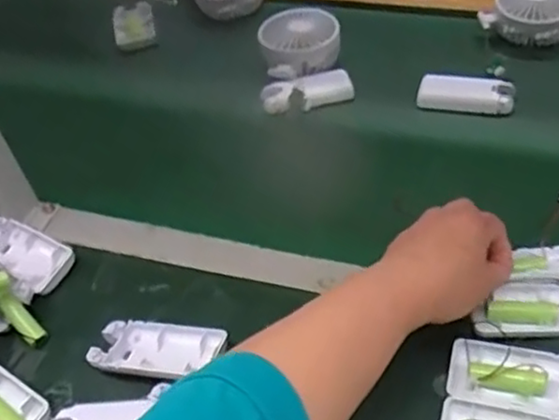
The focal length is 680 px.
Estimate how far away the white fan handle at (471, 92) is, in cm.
67.3
